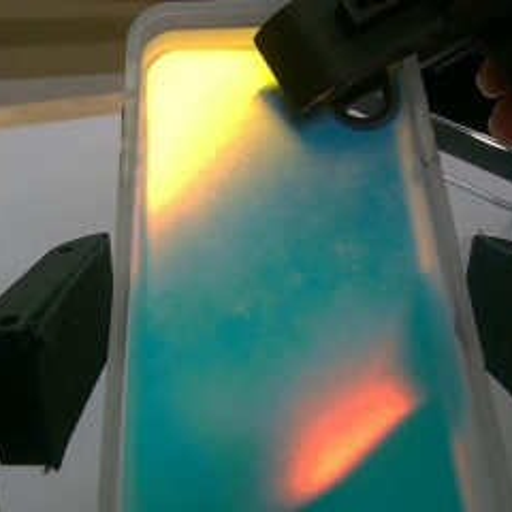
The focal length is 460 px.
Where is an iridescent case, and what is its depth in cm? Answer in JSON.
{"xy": [299, 395], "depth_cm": 8.1}
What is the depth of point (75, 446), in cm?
17.5
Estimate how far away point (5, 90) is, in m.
1.384
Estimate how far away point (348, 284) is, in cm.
8.7
